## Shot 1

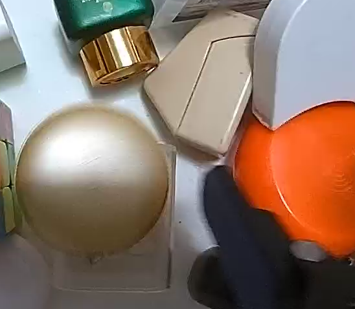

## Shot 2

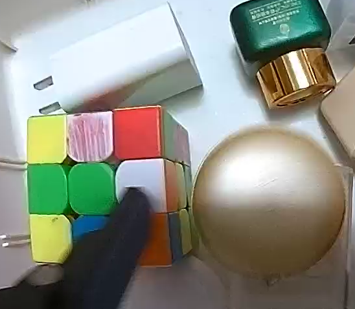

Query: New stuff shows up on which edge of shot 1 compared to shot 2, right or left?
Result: Right
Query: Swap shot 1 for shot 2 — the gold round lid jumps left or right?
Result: Right
